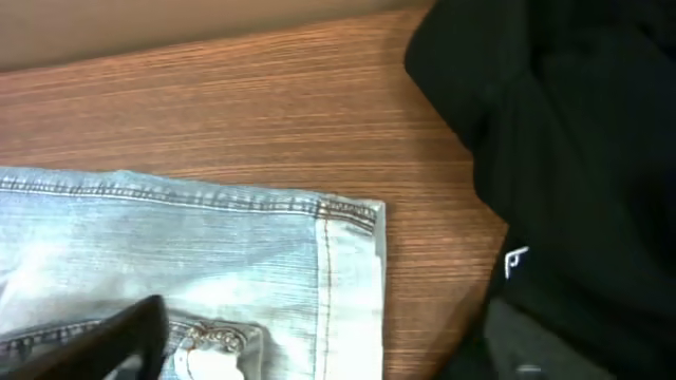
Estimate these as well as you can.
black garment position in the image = <571, 137>
